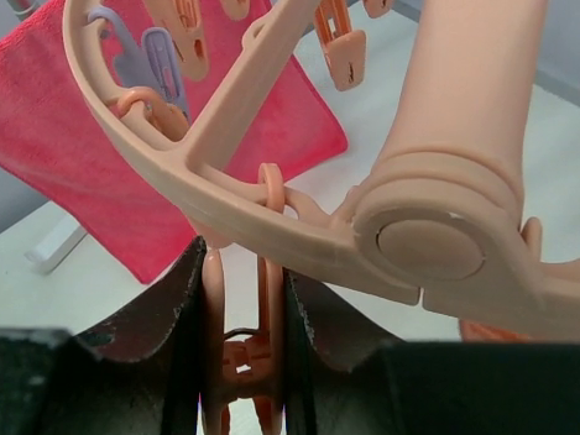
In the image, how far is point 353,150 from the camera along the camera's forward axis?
567 mm

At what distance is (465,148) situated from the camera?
0.085 metres

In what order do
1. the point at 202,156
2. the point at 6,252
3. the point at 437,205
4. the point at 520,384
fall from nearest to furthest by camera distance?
1. the point at 520,384
2. the point at 437,205
3. the point at 202,156
4. the point at 6,252

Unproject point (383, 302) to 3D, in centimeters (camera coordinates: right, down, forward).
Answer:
(8.6, 7.8, 45.8)

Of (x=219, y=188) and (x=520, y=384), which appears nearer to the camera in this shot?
(x=520, y=384)

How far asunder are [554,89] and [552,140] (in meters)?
0.077

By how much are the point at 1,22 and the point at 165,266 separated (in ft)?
1.081

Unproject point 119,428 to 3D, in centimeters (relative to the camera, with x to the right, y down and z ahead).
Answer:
(-2.0, 2.4, 5.5)

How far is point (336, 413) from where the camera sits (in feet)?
0.178

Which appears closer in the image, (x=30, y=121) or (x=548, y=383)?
(x=548, y=383)

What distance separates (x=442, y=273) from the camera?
9.0 cm

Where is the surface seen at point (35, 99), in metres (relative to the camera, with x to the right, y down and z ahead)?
(-0.207, -0.096, 0.373)

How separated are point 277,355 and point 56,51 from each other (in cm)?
34.2

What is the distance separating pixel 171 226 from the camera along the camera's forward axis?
53.4 cm

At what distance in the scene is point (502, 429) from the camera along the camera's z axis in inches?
1.27

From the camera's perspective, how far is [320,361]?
63 millimetres

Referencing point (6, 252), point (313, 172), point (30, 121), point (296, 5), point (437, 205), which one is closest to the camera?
point (437, 205)

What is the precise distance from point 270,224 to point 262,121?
43.1 cm

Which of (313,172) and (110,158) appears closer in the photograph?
(110,158)

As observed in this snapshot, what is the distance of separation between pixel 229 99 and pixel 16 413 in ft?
0.293

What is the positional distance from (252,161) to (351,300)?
7.52 inches

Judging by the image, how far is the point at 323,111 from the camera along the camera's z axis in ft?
1.690

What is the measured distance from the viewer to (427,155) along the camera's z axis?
84 millimetres
